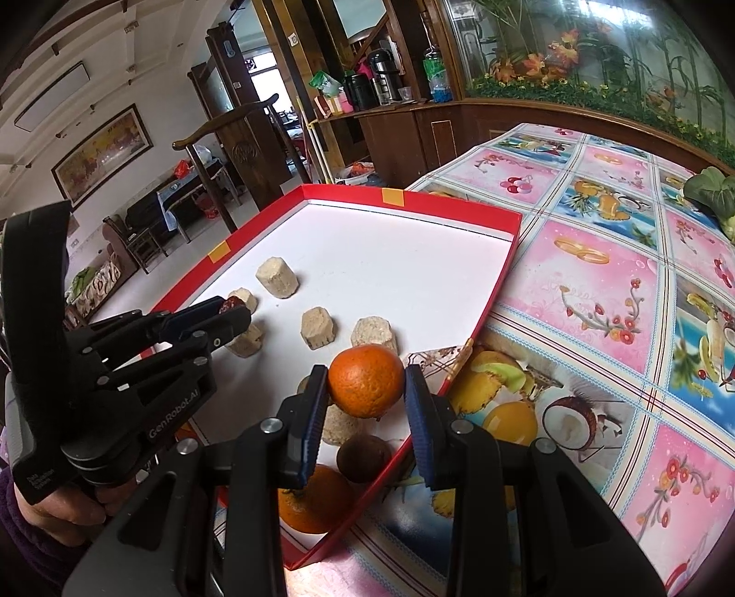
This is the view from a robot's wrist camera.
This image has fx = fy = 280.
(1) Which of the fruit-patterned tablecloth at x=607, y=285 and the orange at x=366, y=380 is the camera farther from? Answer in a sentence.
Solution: The fruit-patterned tablecloth is the farther one.
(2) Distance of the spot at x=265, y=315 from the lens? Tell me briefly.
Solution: Roughly 215 millimetres.
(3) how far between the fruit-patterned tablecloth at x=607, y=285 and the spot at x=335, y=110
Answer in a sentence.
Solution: I get 1924 millimetres.
